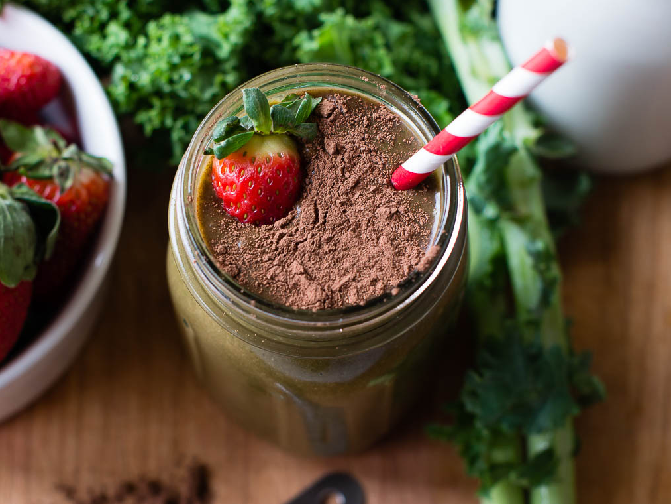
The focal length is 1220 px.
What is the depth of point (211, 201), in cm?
33.6
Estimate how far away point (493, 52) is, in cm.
43.8
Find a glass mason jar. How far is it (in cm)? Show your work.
Location: (310, 347)
Edge pixels: (313, 63), (313, 451)
Span in pixels = 451 - 63 = 388 px
Actual span ≈ 10.9 cm
Depth = focal length * actual span / span in pixels = 1220 * 10.9 / 388 = 34.3 cm
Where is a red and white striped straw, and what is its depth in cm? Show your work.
Location: (481, 115)
Edge pixels: (393, 186), (565, 43)
Span in pixels = sqrt((565 - 393)^2 + (186 - 43)^2) = 224 px
Actual span ≈ 5.6 cm
Depth = focal length * actual span / span in pixels = 1220 * 5.6 / 224 = 30.5 cm
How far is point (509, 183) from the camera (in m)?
0.428
